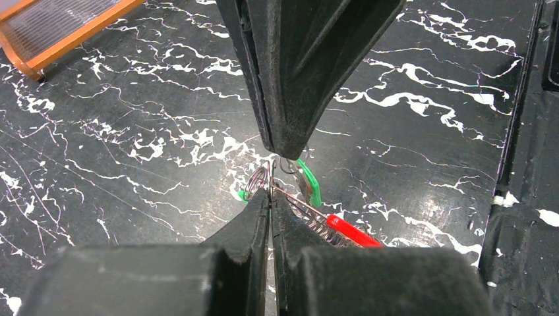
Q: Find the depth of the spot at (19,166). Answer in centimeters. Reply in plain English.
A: The camera is separated from the spot at (19,166) by 33.7 cm.
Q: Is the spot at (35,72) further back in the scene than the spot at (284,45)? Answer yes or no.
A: Yes
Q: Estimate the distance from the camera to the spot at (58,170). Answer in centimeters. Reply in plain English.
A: From where the picture was taken, the spot at (58,170) is about 32.4 cm away.
